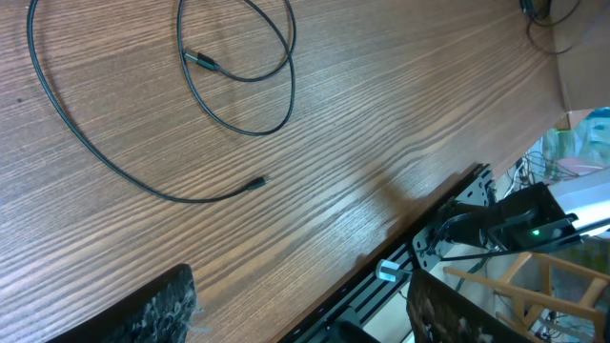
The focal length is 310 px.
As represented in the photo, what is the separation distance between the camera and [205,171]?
1.044ft

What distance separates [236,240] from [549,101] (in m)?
0.782

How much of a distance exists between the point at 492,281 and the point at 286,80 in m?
1.840

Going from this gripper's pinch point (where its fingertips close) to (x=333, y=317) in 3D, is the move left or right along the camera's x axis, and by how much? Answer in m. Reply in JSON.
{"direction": "right", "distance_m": 0.035}

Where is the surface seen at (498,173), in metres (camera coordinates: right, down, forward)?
(0.384, 0.003, 0.611)

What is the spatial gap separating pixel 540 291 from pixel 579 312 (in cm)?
84.0

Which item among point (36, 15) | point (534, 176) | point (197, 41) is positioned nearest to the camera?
point (36, 15)

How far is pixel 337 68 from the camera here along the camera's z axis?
1.311ft

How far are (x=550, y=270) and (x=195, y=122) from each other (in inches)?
102.60

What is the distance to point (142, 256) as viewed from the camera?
29.1 cm

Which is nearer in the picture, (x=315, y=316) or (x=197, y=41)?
(x=197, y=41)

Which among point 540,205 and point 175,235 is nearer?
point 175,235

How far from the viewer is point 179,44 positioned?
0.300 metres

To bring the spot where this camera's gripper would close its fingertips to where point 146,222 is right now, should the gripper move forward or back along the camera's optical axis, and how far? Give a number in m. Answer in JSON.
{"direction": "forward", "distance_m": 0.196}

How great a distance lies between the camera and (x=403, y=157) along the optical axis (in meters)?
0.467

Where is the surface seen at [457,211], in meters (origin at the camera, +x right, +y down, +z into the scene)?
(0.233, 0.060, 0.474)

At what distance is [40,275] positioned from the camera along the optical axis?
252 millimetres

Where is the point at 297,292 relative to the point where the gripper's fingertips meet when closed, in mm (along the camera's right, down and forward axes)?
(-9, 114, 285)

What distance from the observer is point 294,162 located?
37.1 centimetres

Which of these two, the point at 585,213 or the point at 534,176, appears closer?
the point at 585,213

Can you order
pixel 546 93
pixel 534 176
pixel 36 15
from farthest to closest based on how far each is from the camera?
pixel 534 176 → pixel 546 93 → pixel 36 15

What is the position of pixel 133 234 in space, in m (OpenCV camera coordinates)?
(-0.160, 0.058, 0.287)

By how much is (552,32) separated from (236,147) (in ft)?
2.631

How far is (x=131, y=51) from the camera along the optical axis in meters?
0.281

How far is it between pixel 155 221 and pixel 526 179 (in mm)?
2672

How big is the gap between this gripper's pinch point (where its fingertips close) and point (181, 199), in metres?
0.245

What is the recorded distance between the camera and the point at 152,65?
0.952 ft
